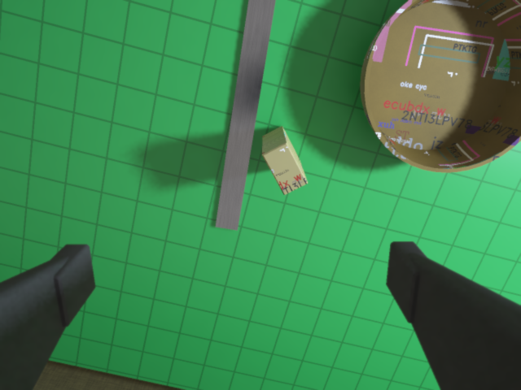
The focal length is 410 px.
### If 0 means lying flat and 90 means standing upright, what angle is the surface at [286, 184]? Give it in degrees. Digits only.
0

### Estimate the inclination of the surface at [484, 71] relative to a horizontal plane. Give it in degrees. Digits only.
0

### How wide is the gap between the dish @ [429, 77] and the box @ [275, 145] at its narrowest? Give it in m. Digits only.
0.06

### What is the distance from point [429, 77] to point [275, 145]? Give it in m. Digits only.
0.14

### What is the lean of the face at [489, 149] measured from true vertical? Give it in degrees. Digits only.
6

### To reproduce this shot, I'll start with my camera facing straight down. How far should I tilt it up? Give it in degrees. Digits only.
18

